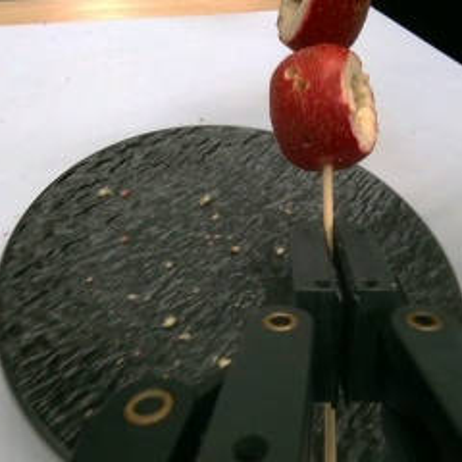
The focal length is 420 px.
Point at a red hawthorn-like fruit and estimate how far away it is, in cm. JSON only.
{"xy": [322, 102], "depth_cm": 8.3}
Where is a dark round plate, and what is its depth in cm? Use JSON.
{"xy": [147, 245], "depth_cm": 20.0}
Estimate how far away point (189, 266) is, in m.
0.200
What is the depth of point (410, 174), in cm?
31.2
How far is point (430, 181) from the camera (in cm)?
31.0
